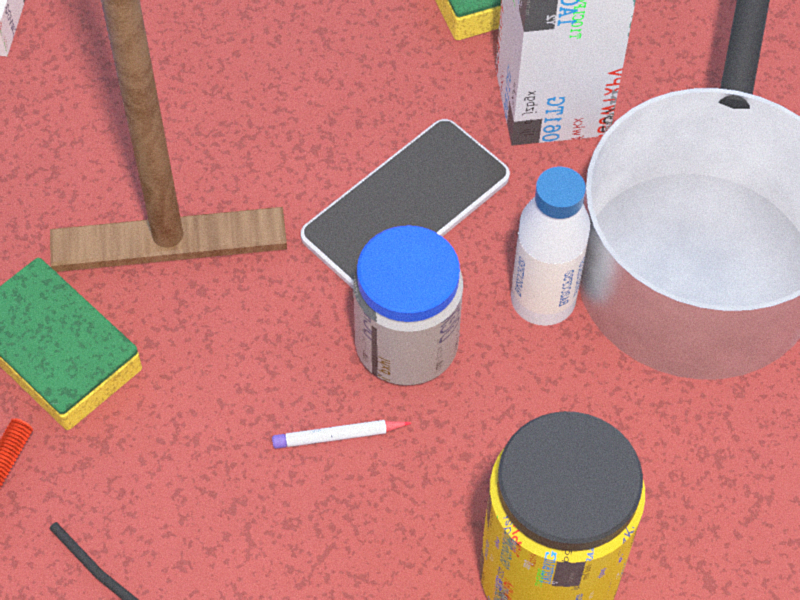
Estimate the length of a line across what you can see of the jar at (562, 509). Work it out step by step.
Real span: about 8.4 cm
Edges: (488, 500), (640, 519)
Span in pixels = sqrt((640 - 488)^2 + (519 - 500)^2) = 153 px
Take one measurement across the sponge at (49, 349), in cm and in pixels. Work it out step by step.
Real span: about 6.8 cm
Edges: (18, 382), (91, 306)
Span in pixels = sqrt((91 - 18)^2 + (382 - 306)^2) = 105 px
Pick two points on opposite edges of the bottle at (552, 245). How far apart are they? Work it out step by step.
Real span: about 4.3 cm
Edges: (517, 241), (585, 250)
Span in pixels = sqrt((585 - 517)^2 + (250 - 241)^2) = 69 px
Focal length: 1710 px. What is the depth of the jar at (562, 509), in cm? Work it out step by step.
Depth = focal length * real span / span in pixels = 1710 * 8.4 / 153 = 93.9 cm
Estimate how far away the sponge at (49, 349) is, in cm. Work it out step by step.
Depth = focal length * real span / span in pixels = 1710 * 6.8 / 105 = 110.7 cm
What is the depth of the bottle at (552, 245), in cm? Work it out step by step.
Depth = focal length * real span / span in pixels = 1710 * 4.3 / 69 = 106.6 cm
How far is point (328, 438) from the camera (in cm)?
109.4
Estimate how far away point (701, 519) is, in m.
1.07
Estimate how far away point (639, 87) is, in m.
1.25
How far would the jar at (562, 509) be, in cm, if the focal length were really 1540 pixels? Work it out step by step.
Depth = focal length * real span / span in pixels = 1540 * 8.4 / 153 = 84.5 cm
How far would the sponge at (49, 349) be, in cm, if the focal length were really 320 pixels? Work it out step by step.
Depth = focal length * real span / span in pixels = 320 * 6.8 / 105 = 20.7 cm
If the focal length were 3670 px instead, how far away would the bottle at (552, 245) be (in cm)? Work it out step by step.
Depth = focal length * real span / span in pixels = 3670 * 4.3 / 69 = 228.7 cm
